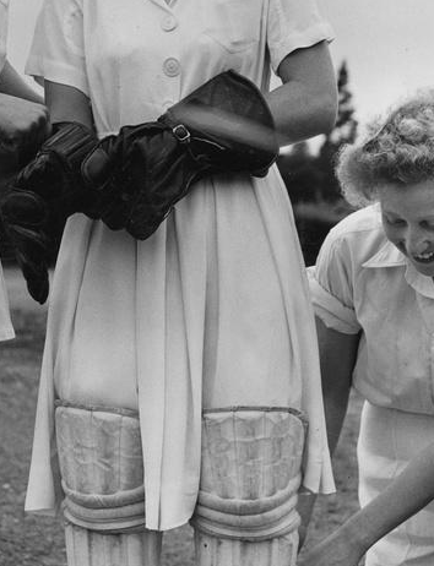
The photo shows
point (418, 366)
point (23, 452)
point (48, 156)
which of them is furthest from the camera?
point (23, 452)

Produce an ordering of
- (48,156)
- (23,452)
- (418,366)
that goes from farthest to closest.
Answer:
(23,452), (418,366), (48,156)

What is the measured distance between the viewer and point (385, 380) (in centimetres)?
266

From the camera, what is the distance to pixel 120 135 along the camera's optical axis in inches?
87.1

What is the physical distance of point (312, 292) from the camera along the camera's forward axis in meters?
2.69

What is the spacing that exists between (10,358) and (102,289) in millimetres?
5938

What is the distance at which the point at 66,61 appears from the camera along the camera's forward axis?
2375mm

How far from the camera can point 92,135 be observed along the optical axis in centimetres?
224

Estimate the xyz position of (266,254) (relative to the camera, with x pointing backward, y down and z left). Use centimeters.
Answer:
(-235, -5, -9)

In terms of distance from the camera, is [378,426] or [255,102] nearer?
[255,102]

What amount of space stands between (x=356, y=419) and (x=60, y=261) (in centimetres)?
483

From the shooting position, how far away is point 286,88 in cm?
235

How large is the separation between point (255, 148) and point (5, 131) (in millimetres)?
418

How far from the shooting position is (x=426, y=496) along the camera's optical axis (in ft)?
7.88

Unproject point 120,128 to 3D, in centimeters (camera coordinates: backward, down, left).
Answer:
(-229, -26, 16)

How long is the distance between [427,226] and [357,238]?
257mm

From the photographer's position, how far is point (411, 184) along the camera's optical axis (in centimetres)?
236

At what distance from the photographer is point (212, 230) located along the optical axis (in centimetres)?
233

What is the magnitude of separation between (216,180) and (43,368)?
455 mm

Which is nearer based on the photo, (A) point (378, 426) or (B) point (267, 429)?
(B) point (267, 429)

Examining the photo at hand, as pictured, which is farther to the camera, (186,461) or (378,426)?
(378,426)

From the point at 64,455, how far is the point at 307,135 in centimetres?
69

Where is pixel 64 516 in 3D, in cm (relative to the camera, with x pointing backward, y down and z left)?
(-238, 40, 26)
